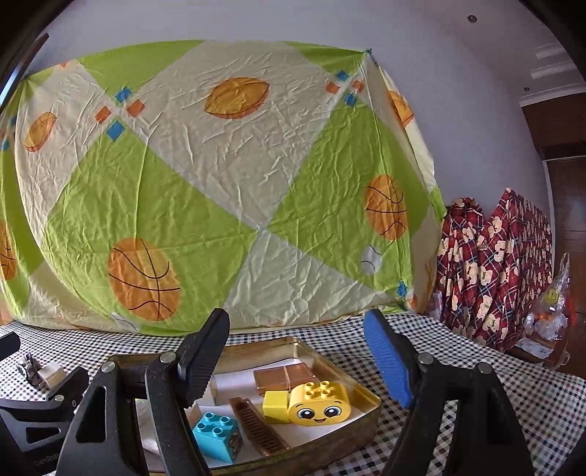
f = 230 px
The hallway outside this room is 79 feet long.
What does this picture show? Black gripper fingers are in front of a tray of colourful toy bricks on a covered table, with a patterned sheet hanging behind.
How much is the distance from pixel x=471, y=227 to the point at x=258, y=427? 809 mm.
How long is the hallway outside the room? 79 feet
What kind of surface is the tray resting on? A table with a checked cloth
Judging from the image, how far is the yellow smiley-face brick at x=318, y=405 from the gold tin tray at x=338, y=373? 59 mm.
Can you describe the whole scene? A tray holding yellow, blue and brown toy pieces sits on a cloth-covered table, with black gripper fingers in the foreground. Behind it hangs a green and white sheet printed with basketballs. Dark red patterned fabric and a plain wall can be seen to the right.
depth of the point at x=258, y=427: 169 mm.
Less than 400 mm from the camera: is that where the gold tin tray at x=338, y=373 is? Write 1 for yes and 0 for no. 1
